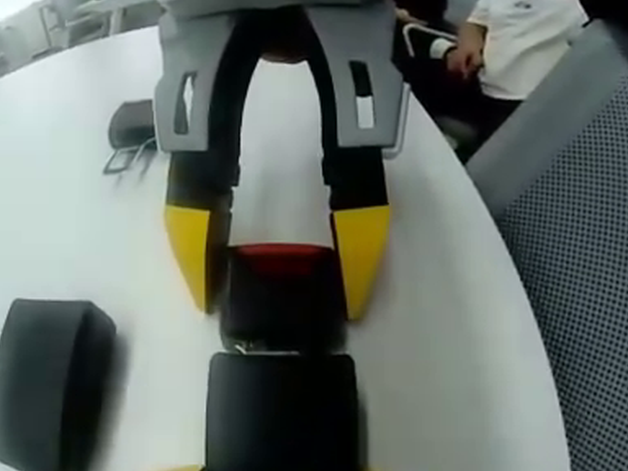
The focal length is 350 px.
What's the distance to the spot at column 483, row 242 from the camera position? roughly 19.4 cm
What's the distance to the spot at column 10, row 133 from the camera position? roughly 26.8 cm
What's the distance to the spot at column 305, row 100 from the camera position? roughly 28.9 cm
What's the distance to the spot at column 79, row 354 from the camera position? roughly 10.4 cm
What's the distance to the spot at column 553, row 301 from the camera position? roughly 19.0 cm
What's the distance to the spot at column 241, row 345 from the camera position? roughly 12.3 cm
